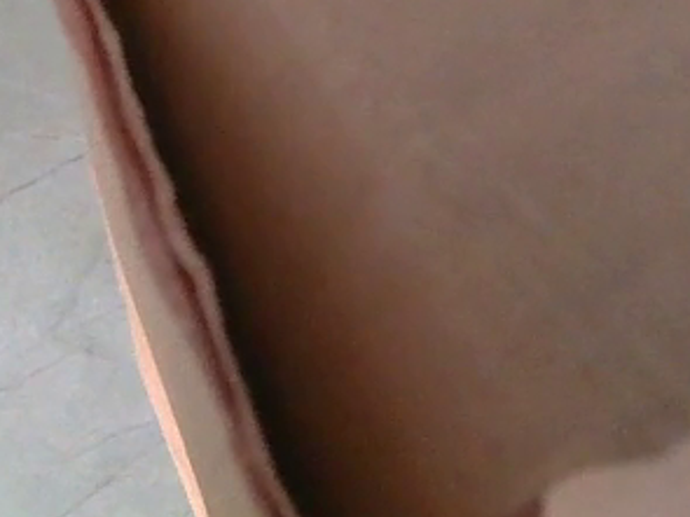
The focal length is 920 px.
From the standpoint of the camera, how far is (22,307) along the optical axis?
0.24 m

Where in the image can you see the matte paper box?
(506,97)

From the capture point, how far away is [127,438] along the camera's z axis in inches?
11.04

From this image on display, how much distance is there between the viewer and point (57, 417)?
0.854ft

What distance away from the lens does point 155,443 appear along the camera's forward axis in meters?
0.29

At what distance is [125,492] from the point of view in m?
0.29
